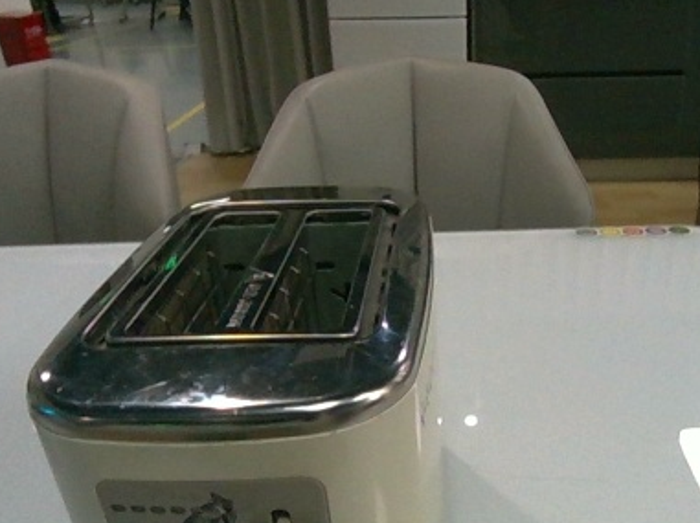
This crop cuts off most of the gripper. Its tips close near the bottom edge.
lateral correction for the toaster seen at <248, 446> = Left
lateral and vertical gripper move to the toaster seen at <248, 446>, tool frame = Left by 7.5 centimetres, then down by 8.8 centimetres
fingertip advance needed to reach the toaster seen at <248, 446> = 12.4 centimetres
